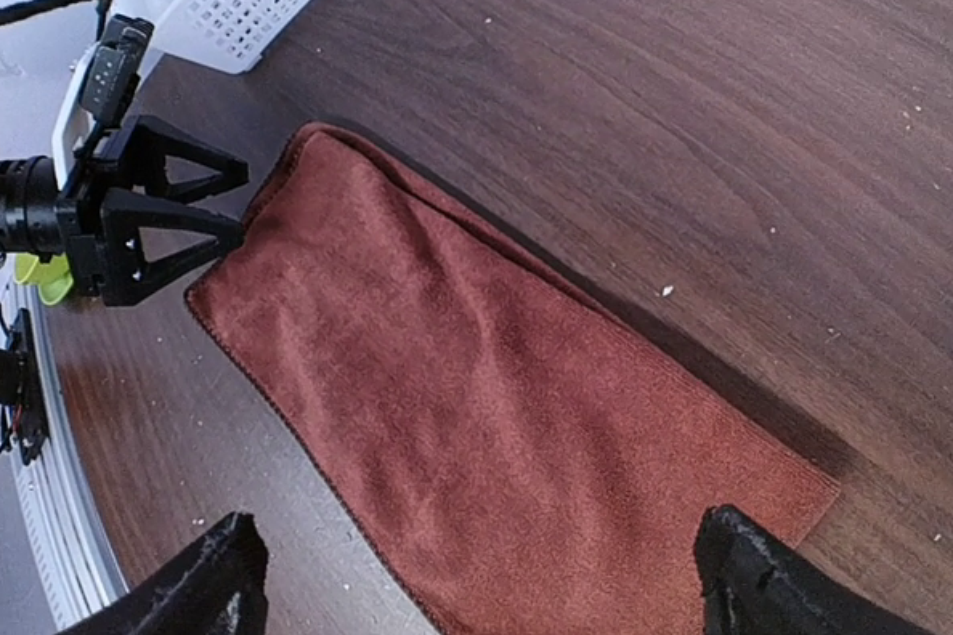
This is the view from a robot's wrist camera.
Gripper stays still; the rust-red towel @ x=531, y=464 moves. Left or right in the image to align?
Answer:
Left.
Would moving the gripper ahead by 20 centimeters leave its fingertips short of the rust-red towel @ x=531, y=464? Write 1 for yes and 0 for no.
Answer:
0
